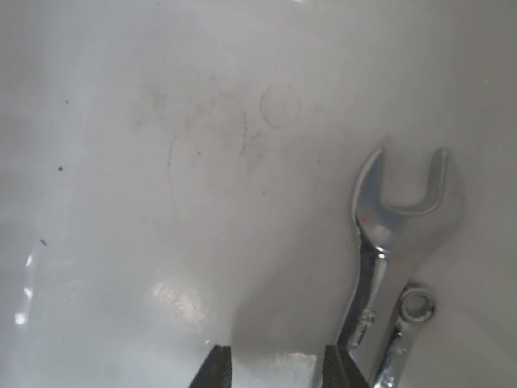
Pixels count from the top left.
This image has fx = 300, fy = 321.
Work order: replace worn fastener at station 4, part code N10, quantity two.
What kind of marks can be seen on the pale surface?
Dark specks and faint smudges

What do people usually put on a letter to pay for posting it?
A postage stamp

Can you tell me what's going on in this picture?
Two shiny metal wrenches lie on a glossy, pale, slightly marked surface, with dark gripper tips showing at the bottom edge.

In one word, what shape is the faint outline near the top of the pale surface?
Circle

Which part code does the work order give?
The work order gives part code N10.

